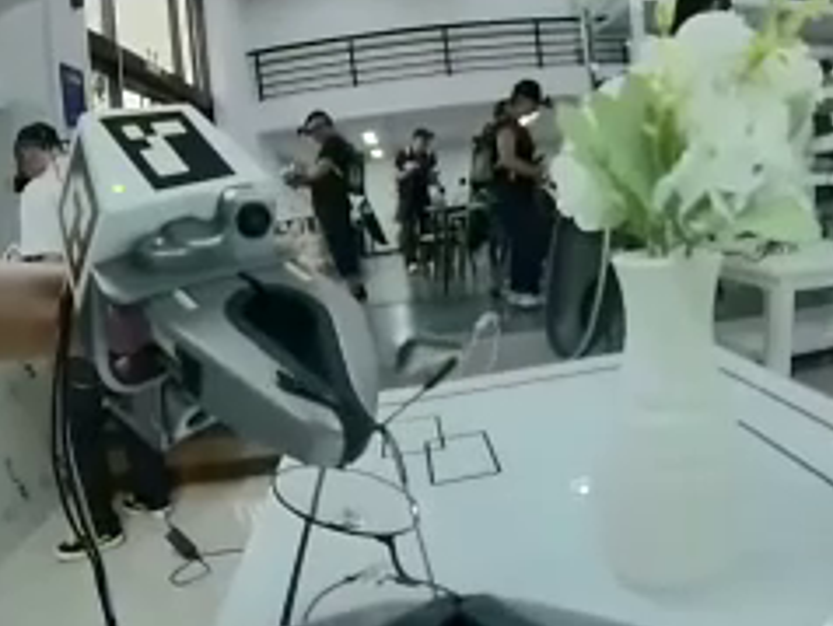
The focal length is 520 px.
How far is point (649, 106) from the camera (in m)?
0.219
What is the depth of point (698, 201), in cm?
21.0
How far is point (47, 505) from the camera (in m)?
1.973
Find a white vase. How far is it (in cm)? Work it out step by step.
Position in the image: (666, 515)
Endpoints: (614, 421), (733, 421)
Size in pixels = 733 − 614 = 119 px
True size ≈ 6.9 cm
Depth = focal length × true size / size in pixels = 520 × 6.9 / 119 = 30.2 cm
